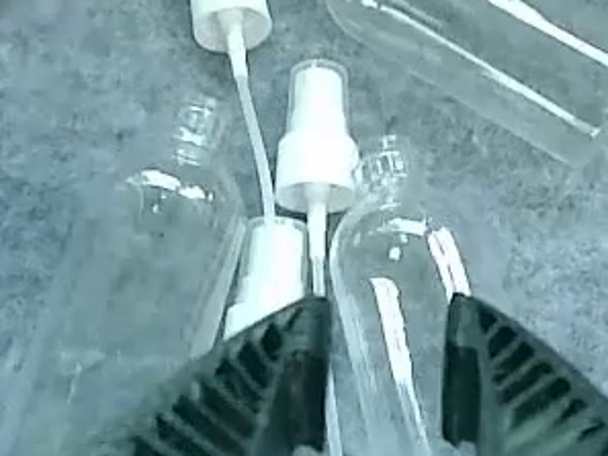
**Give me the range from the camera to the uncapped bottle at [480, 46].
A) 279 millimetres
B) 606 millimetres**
A

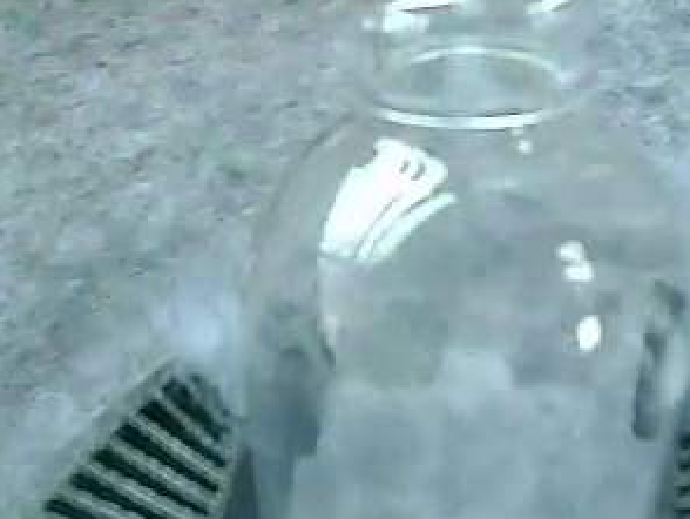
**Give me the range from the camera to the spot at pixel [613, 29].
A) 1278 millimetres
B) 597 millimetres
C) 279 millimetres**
C

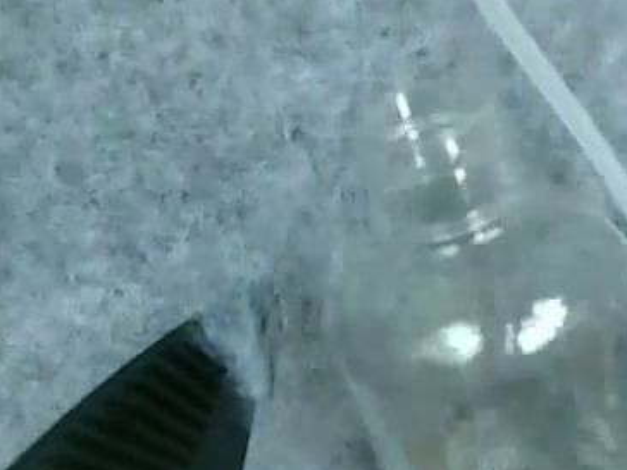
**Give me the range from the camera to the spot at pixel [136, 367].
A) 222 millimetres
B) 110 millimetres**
B

